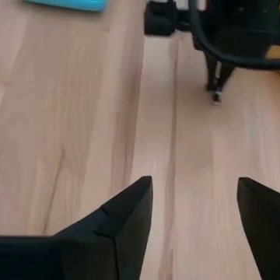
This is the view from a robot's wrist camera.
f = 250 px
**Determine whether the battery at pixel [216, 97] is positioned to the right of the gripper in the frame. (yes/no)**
Yes.

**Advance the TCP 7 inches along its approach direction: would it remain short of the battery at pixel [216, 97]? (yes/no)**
Yes.

